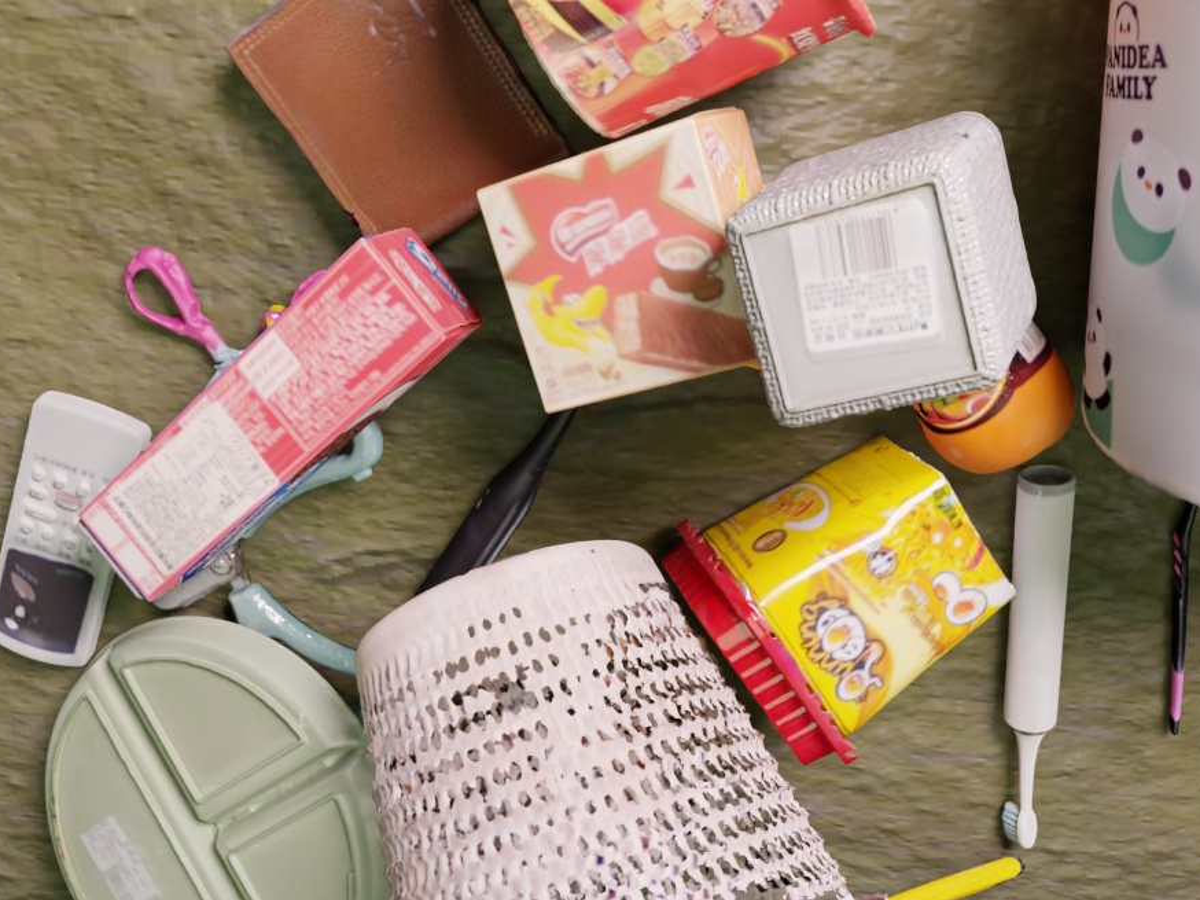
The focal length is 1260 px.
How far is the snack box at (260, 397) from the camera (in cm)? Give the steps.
Endpoints: (107, 558), (439, 264)
Physical size ≈ 20.2 cm
Size in pixels = √((439 − 107)² + (558 − 264)²) = 443 px
Depth = focal length × physical size ÷ size in pixels = 1260 × 20.2 ÷ 443 = 57.5 cm
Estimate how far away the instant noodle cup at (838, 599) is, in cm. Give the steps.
Endpoints: (682, 522), (852, 760)
Physical size ≈ 13.8 cm
Size in pixels = √((852 − 682)² + (760 − 522)²) = 292 px
Depth = focal length × physical size ÷ size in pixels = 1260 × 13.8 ÷ 292 = 59.5 cm
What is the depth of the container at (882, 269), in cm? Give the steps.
Endpoints: (742, 301), (1023, 234)
Physical size ≈ 10.5 cm
Size in pixels = √((1023 − 742)² + (301 − 234)²) = 289 px
Depth = focal length × physical size ÷ size in pixels = 1260 × 10.5 ÷ 289 = 45.8 cm
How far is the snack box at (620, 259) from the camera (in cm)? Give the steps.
Endpoints: (495, 257), (763, 184)
Physical size ≈ 11.2 cm
Size in pixels = √((763 − 495)² + (257 − 184)²) = 278 px
Depth = focal length × physical size ÷ size in pixels = 1260 × 11.2 ÷ 278 = 50.8 cm
